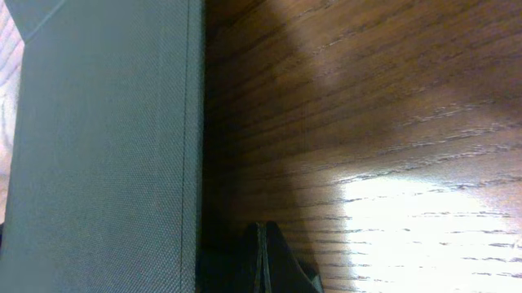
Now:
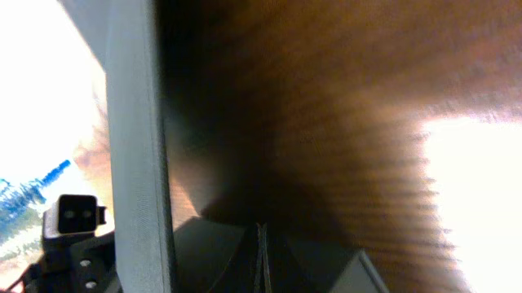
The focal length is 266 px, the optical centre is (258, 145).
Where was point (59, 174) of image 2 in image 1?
out of view
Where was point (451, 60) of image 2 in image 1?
[396, 112]
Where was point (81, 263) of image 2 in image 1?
out of view
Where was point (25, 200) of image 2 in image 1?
out of view
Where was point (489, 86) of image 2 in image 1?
[426, 137]
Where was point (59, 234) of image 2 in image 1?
out of view
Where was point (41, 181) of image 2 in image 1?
out of view
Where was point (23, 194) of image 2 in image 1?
out of view
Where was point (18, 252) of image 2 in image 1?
out of view
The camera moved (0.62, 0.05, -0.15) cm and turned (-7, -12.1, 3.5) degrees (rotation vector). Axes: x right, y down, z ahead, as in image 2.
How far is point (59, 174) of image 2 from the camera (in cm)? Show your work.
In image 1: out of view, so can't triangulate
Depth by eye ≈ 96.0 cm
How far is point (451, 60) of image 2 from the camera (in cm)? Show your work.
In image 1: (396, 112)
Lens distortion: small
With the camera's turn undone = (396, 112) rotated by (7, 12.1, -3.5) degrees = (479, 59)
Disparity in x = 479 - 451 = 28 px
Pixels from centre = 479 - 258 = 221 px
Depth = (focal length * move right - pixels from centre * move ahead) / disparity = (266 * 0.62 - 221 * (-0.15)) / 28 = (164.92 - (-33.15)) / 28 = 198.07 / 28 = 7.1 cm
